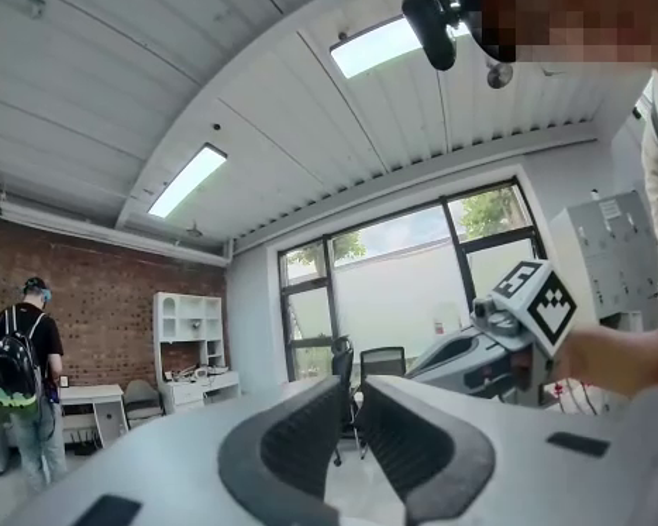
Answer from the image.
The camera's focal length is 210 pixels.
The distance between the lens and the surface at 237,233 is 3.5 metres.
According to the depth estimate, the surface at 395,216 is 2.8 metres from the camera.
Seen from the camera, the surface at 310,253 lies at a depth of 3.4 metres.
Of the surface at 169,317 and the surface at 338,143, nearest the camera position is the surface at 338,143.
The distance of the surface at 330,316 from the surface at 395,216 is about 1.6 metres.
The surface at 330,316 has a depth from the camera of 2.9 metres.
